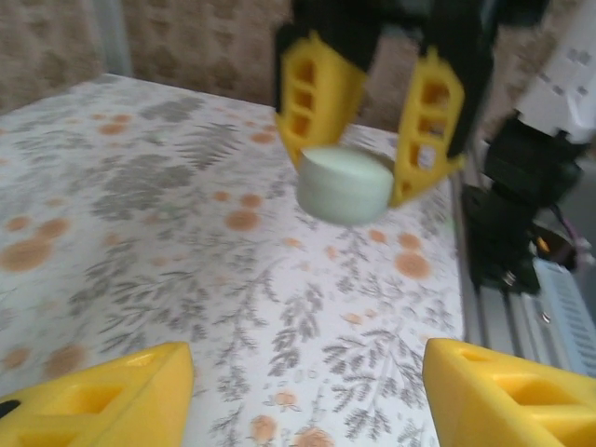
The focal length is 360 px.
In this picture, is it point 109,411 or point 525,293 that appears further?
point 525,293

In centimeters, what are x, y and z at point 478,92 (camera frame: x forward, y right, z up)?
(12.2, 6.0, 4.5)

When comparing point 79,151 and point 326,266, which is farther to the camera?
point 79,151

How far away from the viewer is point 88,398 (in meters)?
0.069

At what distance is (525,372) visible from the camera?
0.226 ft

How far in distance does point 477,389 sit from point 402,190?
0.100 meters

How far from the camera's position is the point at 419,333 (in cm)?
33.4

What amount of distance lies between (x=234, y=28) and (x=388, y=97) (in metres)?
0.328

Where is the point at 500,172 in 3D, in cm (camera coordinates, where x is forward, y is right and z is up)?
(38.9, 21.5, 5.5)

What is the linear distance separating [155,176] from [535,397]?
489 millimetres

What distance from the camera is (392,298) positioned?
0.363m

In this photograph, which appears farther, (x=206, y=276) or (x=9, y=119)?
(x=9, y=119)

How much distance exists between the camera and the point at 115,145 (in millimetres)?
535

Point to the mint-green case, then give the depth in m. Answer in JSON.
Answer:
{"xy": [343, 184], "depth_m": 0.140}

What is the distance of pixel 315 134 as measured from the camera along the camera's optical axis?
16.3 centimetres

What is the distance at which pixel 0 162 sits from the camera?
0.473 metres

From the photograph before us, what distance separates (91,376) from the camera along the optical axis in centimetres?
7.2

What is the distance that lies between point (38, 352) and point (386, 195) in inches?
11.71
